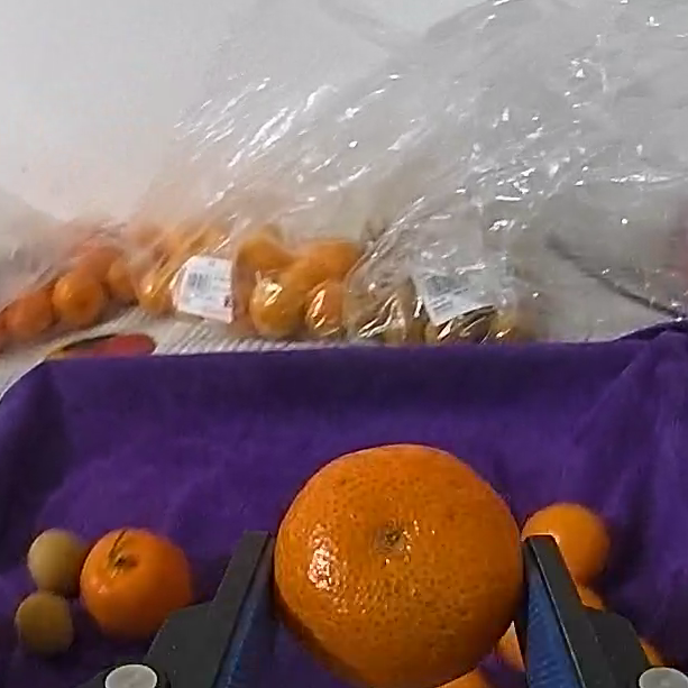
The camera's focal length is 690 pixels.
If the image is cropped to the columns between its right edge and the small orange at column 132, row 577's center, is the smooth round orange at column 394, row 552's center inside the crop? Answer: Yes.
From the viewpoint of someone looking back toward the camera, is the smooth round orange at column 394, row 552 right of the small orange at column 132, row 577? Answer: No.
